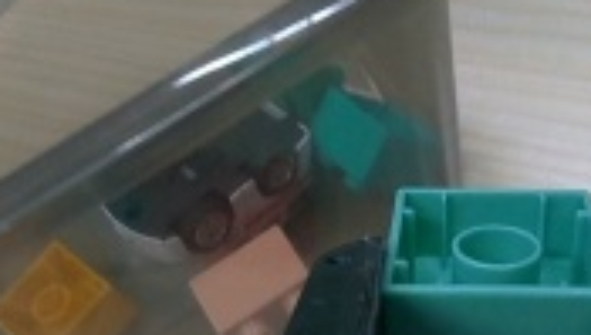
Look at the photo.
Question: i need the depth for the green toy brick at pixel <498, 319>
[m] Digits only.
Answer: 0.085

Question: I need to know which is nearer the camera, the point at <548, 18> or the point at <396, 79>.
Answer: point at <396, 79>

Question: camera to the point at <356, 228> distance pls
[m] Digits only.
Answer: 0.208

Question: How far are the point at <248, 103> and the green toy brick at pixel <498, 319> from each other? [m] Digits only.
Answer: 0.066

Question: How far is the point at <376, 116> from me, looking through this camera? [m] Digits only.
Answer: 0.175

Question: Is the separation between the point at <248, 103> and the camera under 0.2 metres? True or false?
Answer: True.

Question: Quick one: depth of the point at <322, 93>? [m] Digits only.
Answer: 0.159

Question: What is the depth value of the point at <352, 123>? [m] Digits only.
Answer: 0.173

